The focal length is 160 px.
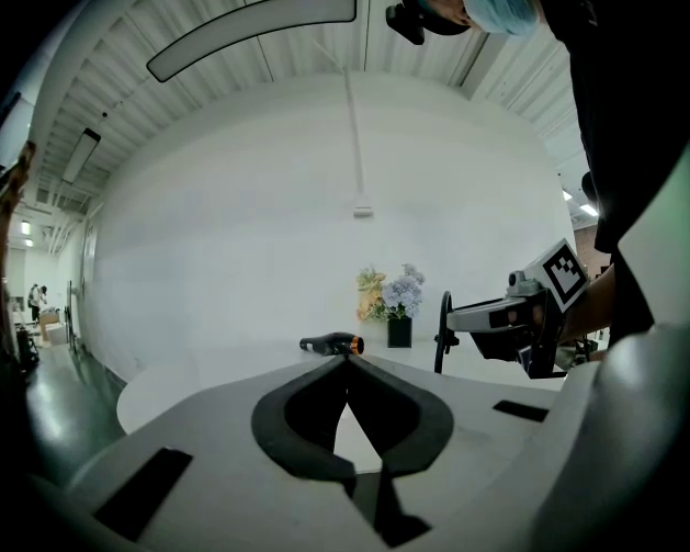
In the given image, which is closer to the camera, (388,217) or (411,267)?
(411,267)

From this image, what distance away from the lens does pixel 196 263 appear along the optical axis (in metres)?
0.74

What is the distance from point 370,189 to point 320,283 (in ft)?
1.67

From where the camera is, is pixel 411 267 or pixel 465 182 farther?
pixel 465 182

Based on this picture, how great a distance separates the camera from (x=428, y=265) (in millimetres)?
709

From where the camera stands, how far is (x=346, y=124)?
0.78m

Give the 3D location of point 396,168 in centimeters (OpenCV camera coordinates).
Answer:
(26.7, -55.9, 75.1)

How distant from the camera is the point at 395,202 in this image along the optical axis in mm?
737

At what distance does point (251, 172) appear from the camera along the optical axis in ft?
2.53

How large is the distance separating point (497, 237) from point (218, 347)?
1613mm

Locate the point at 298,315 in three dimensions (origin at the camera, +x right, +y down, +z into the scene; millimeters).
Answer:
(-202, 174, 702)

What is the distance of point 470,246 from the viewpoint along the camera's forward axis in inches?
28.07

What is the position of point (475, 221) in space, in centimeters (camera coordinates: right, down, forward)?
(69.3, -29.4, 72.3)

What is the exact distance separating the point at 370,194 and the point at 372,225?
160 mm

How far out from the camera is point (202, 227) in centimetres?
75.9

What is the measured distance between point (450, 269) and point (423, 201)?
0.36 meters

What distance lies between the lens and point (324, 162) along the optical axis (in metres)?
0.76

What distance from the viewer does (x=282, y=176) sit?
762mm

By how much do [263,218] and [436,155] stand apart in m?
1.01

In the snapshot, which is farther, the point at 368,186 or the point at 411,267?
the point at 368,186

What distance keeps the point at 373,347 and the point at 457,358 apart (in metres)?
0.31
